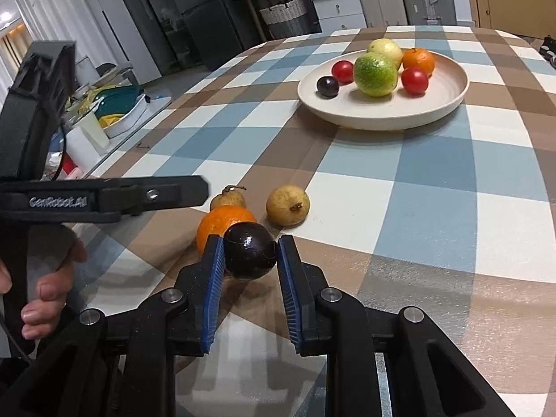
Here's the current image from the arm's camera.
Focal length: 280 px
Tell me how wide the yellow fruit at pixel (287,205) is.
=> around 3.0 centimetres
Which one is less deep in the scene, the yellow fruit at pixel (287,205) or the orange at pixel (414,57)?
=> the yellow fruit
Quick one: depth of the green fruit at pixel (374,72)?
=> around 25.4 centimetres
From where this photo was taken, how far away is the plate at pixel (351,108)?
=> around 28.3 centimetres
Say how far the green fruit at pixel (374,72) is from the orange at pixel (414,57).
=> around 8.2 centimetres
